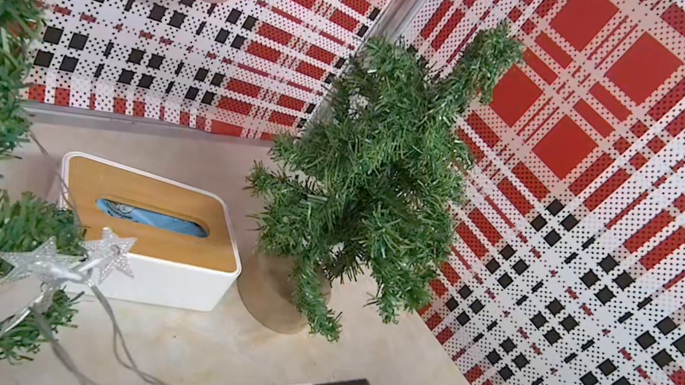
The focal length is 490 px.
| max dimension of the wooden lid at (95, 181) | 0.167m |
